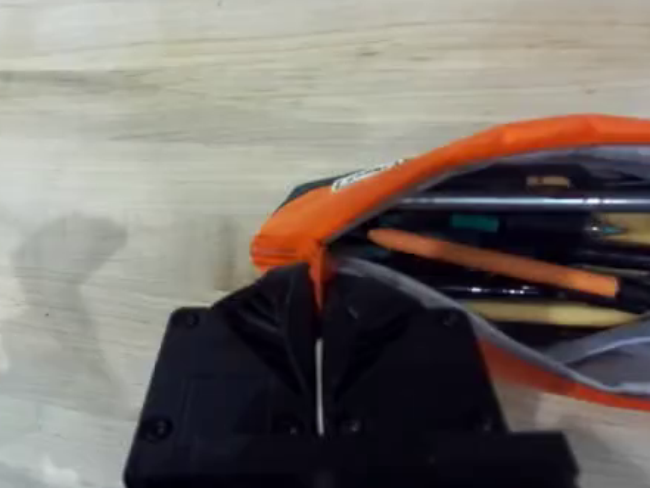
how far apart the surface at [538, 83] and the bag near [544, 263]
[A] 217 mm [B] 976 mm [C] 102 mm [D] 460 mm
-> [C] 102 mm
What depth would a depth sensor at the camera report for the bag near [544, 263]?
[A] 64 mm [B] 32 mm [C] 127 mm [D] 251 mm
-> [D] 251 mm
How far does the surface at [193, 423] lie from the point of view of this shot?
[A] 111 mm [B] 59 mm [C] 17 mm [D] 32 mm
-> [A] 111 mm
From the viewpoint of this shot, is the surface at [621, 308] under 140 mm away?
[A] Yes [B] No
-> [B] No
Distance of the surface at [210, 397] from the lens?
[A] 240 mm [B] 28 mm [C] 58 mm [D] 118 mm
-> [D] 118 mm
distance camera the surface at [538, 83]
[A] 289 mm [B] 630 mm [C] 427 mm
-> [A] 289 mm
The surface at [133, 479] vs the surface at [105, 328], which is nearer the lens?
[A] the surface at [105, 328] [B] the surface at [133, 479]
-> [B] the surface at [133, 479]
